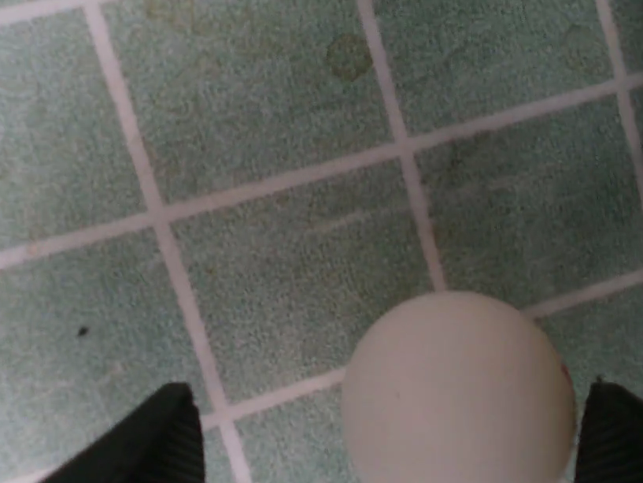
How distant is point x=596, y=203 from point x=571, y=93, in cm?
2.5 cm or so.
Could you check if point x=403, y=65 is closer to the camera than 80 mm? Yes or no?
No.
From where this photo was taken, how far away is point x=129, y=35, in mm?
141 mm, roughly.
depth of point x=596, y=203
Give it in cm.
Its depth is about 15.5 cm.
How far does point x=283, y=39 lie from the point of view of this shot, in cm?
Roughly 14.5 cm.
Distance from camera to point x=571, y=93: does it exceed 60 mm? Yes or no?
Yes.
